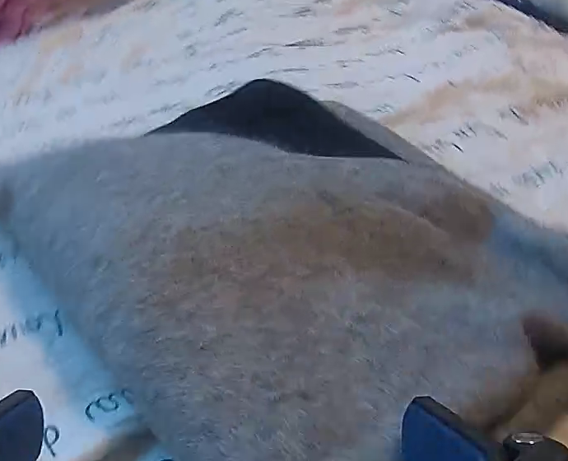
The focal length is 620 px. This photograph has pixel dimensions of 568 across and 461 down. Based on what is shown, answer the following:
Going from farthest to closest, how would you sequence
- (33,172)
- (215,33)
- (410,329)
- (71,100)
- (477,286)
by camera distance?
(215,33), (71,100), (33,172), (477,286), (410,329)

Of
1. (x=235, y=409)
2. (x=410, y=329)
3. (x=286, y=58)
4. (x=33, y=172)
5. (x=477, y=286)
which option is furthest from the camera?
(x=286, y=58)

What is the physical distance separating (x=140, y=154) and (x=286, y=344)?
0.127 metres

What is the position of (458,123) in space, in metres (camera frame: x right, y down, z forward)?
(0.121, -0.074, 0.412)

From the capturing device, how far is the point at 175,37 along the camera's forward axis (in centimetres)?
65.9

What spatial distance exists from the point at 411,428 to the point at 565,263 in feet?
0.391

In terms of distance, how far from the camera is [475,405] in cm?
16.7

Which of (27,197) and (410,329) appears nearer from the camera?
(410,329)

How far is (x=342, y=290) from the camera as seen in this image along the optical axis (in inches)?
7.85

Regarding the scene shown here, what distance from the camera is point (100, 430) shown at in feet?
0.622

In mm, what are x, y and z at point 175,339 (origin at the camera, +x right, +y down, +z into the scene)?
(-32, 32, 179)

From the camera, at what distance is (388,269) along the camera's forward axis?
21.2 cm

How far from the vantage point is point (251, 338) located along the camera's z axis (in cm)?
17.9

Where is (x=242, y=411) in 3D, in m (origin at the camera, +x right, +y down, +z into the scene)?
(-0.011, 0.048, 0.157)

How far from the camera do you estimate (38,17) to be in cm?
93.3

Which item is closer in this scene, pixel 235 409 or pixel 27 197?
pixel 235 409

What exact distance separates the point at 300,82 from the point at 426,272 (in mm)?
317

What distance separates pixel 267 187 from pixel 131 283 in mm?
68

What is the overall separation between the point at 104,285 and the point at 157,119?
0.270m

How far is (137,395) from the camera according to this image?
175 millimetres

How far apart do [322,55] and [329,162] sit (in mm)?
345

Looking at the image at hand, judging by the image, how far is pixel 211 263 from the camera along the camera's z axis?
0.204 meters
